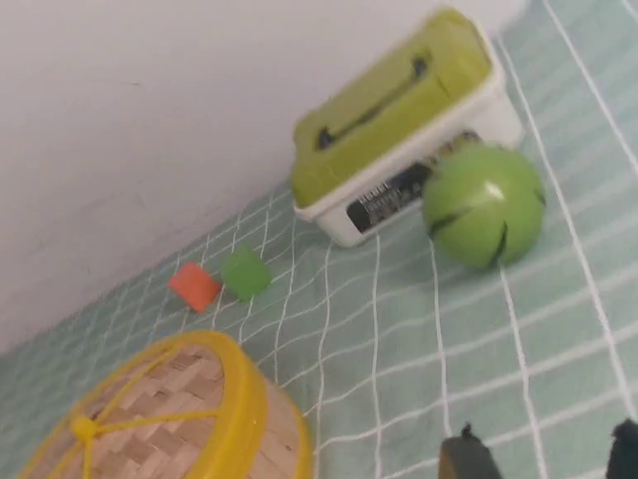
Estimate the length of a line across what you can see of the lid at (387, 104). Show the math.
Real span ~ 18.5 cm
Endpoints: (291, 181), (479, 33)
Span in the image = sqrt((479 - 291)**2 + (181 - 33)**2) = 239 px
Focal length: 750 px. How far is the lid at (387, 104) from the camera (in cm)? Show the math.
Distance = focal length * real span / span in the image = 750 * 18.5 / 239 = 58.1 cm
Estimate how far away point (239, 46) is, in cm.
78.3
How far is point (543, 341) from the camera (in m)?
0.436
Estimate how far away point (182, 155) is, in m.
0.872
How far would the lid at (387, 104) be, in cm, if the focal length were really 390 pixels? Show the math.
Distance = focal length * real span / span in the image = 390 * 18.5 / 239 = 30.2 cm
